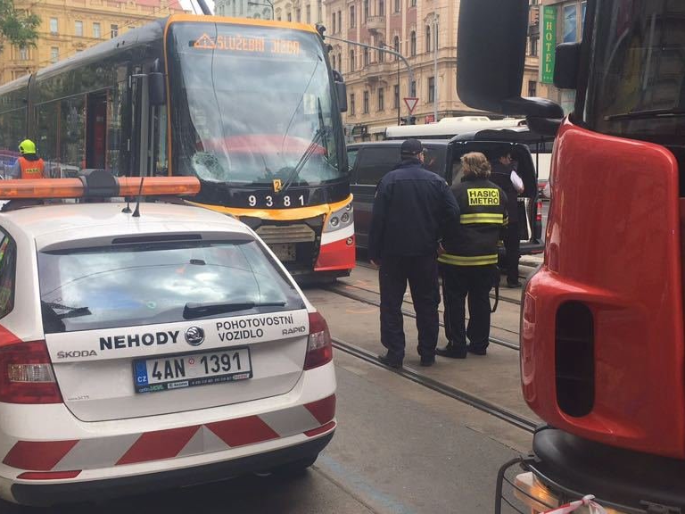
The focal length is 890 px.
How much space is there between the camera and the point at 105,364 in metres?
3.86

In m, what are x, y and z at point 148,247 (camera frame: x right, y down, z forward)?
(-0.95, -0.05, 4.39)

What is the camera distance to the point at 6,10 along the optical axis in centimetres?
2379

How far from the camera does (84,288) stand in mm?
4118

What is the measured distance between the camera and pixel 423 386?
7044 mm

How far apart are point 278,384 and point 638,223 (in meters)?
2.20

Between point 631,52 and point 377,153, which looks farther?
point 377,153

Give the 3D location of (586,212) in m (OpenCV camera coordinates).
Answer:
(0.72, -0.13, 2.65)

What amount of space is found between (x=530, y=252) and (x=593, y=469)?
10386 millimetres

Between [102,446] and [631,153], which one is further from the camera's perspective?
[102,446]

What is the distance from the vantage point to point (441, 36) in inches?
2226

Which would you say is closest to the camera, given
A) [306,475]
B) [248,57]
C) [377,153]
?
[306,475]

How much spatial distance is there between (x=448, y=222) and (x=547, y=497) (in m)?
4.88

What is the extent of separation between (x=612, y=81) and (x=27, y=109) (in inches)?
779

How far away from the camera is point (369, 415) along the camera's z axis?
6.25m

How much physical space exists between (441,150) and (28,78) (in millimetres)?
12036

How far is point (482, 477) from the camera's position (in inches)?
197

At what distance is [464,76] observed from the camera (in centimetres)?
302

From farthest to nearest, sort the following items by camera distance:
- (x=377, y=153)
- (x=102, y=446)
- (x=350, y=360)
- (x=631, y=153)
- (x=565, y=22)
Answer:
(x=565, y=22) → (x=377, y=153) → (x=350, y=360) → (x=102, y=446) → (x=631, y=153)

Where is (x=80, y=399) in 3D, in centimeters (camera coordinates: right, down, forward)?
(-111, 60, 380)

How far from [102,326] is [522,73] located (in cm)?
211

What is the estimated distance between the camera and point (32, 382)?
149 inches
